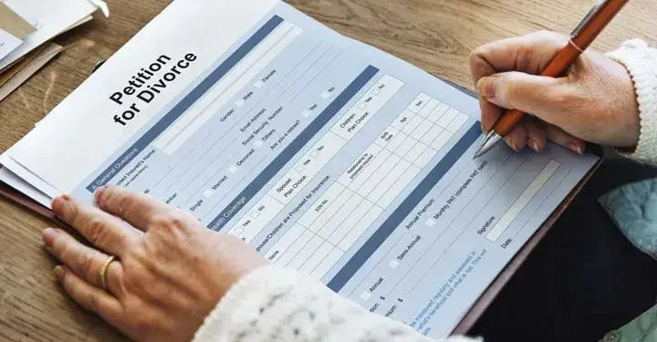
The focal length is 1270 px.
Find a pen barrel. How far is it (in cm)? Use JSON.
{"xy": [548, 71], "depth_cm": 64.4}
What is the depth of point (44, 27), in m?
0.70
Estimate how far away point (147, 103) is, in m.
0.67
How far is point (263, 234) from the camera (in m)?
0.63
